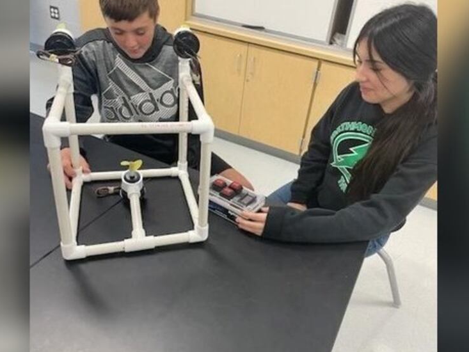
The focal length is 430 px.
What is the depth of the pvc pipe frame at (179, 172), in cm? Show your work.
Edge pixels: (66, 66), (66, 260)
Real size: about 32.7 cm
Size in pixels = 260 - 66 = 194 px
Depth = focal length * real size / size in pixels = 430 * 32.7 / 194 = 72.5 cm
